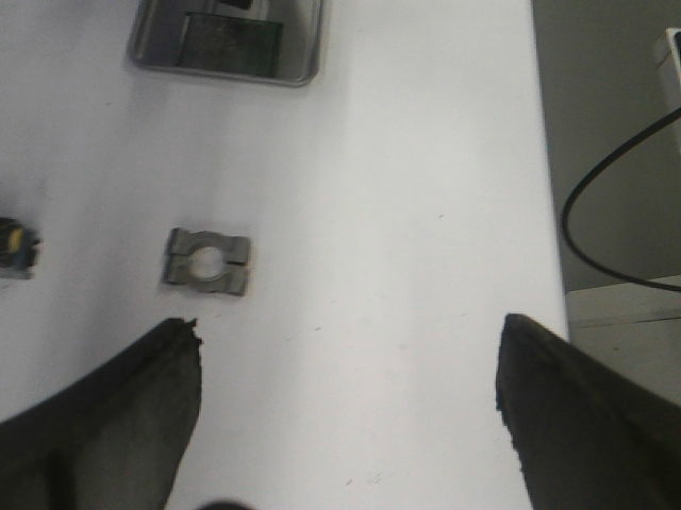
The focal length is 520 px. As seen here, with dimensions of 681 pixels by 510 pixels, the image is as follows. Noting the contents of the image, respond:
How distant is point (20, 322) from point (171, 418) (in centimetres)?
28.4

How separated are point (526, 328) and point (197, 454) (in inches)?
10.22

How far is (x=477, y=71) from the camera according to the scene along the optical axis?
1.389 feet

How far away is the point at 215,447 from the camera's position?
0.31 metres

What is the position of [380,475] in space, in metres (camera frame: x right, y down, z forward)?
(0.023, 0.143, 0.307)

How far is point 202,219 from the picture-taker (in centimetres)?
36.0

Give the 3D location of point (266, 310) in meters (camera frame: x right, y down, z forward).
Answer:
(-0.049, 0.052, 0.339)

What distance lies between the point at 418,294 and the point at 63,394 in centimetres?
28.7

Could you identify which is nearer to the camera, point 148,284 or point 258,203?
point 148,284

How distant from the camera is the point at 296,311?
0.34 m

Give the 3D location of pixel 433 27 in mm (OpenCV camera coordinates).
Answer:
(77, -171, 439)

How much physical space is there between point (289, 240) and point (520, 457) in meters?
0.27

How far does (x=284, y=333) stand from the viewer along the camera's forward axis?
1.096 feet

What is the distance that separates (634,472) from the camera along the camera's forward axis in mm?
68

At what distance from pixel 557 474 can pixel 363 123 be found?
0.34 m

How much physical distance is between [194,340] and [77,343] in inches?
10.16

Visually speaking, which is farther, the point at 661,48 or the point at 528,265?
the point at 661,48

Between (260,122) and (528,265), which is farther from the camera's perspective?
(260,122)

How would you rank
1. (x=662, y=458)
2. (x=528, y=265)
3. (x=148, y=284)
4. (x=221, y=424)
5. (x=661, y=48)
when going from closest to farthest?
(x=662, y=458) → (x=221, y=424) → (x=148, y=284) → (x=528, y=265) → (x=661, y=48)

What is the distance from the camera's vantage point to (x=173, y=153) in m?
0.38

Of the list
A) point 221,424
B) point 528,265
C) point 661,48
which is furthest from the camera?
point 661,48

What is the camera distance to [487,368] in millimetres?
334

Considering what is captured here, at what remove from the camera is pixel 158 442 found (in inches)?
3.66
